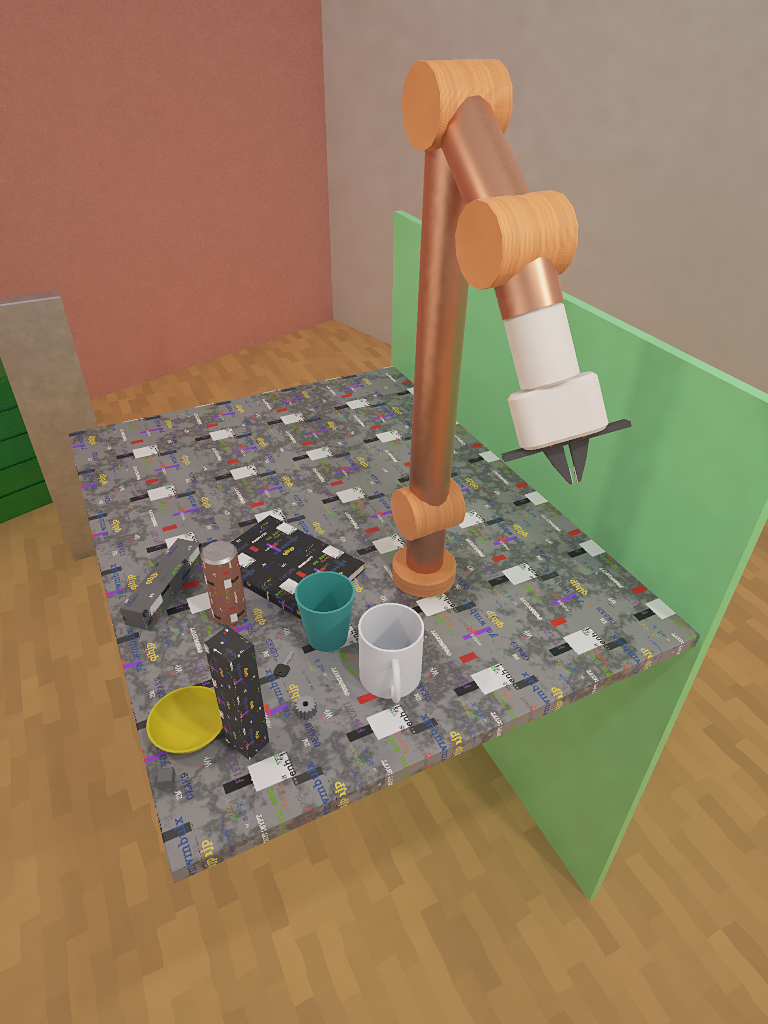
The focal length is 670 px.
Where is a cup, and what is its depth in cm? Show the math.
Pixel: (325, 598)
Endpoints: (325, 571), (325, 651)
Apparent size = 651 - 571 = 80 px
Physical size ≈ 11.9 cm
Depth = focal length * physical size / apparent size = 670 * 11.9 / 80 = 99.7 cm
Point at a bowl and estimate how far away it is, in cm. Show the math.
Pixel: (185, 720)
Endpoints: (176, 690), (190, 752)
Apparent size = sqrt((190 - 176)^2 + (752 - 690)^2) = 64 px
Physical size ≈ 8.9 cm
Depth = focal length * physical size / apparent size = 670 * 8.9 / 64 = 93.2 cm
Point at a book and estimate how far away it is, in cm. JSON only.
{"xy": [286, 561], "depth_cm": 115.0}
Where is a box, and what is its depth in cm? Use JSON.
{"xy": [238, 691], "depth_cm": 78.7}
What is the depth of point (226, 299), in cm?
384.1
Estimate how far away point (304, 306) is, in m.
4.252
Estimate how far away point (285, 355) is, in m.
4.012
